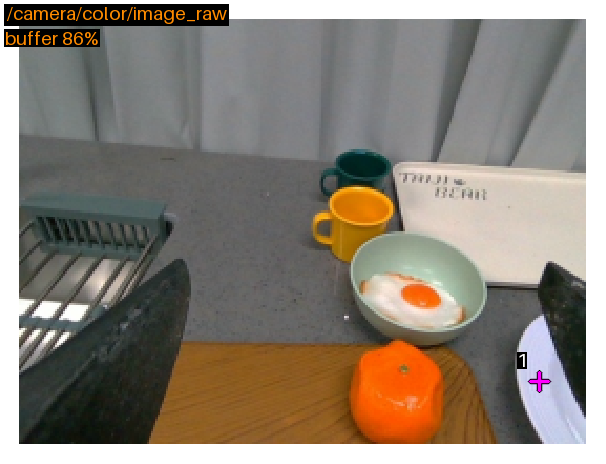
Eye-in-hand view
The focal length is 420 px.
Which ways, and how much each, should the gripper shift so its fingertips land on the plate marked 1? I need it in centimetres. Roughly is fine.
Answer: Roughly 17 cm to the right, 24 cm down and 15 cm forward.
